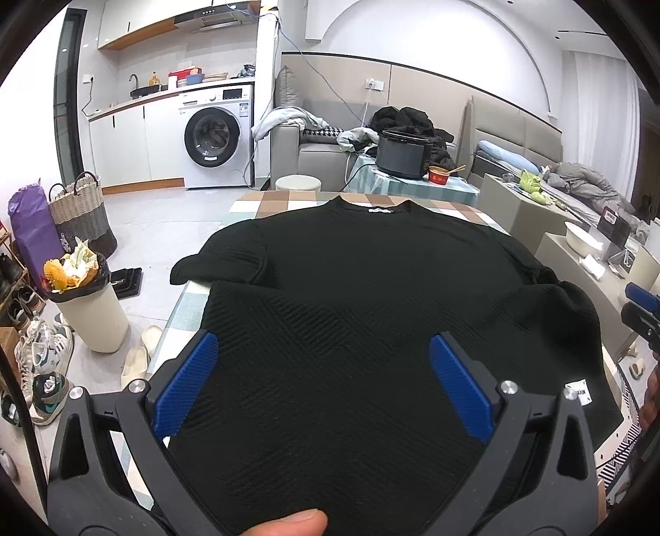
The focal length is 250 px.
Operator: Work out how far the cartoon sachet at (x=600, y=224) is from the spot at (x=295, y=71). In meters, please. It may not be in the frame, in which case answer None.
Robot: None
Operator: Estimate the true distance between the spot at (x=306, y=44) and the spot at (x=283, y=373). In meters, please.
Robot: Approximately 3.03 m
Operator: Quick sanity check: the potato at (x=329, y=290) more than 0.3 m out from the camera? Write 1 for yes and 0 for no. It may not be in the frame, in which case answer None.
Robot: None
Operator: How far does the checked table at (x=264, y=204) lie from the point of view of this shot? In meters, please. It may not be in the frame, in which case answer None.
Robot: Approximately 0.60 m
